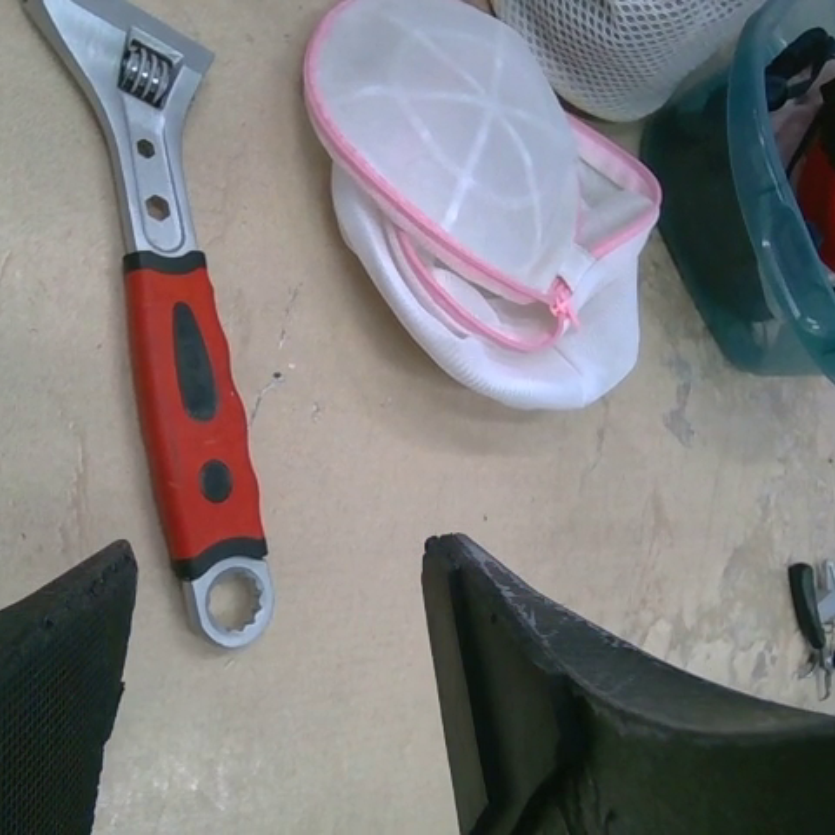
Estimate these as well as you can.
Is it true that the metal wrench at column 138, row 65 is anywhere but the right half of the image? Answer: Yes.
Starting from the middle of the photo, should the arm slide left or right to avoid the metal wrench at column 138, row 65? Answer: Right.
